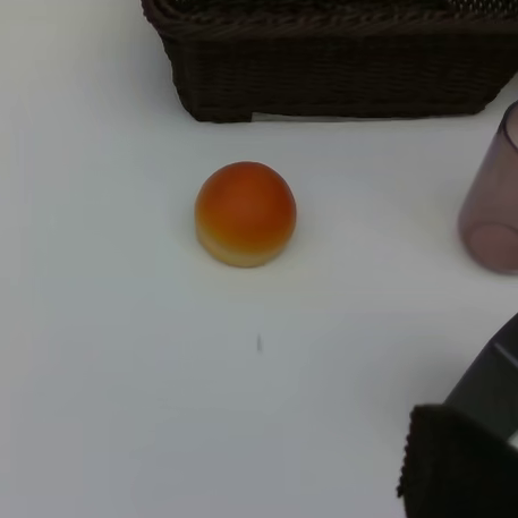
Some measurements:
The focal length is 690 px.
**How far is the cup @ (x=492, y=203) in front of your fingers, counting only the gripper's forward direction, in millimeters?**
289 mm.

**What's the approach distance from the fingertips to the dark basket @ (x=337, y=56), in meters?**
0.378 m.

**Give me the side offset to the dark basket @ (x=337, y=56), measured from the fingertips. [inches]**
4.6 in right.

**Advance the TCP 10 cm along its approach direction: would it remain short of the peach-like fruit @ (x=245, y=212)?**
Yes.

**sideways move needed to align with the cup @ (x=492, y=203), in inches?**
7.7 in right.

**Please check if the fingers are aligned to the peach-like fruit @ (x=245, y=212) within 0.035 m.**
No.

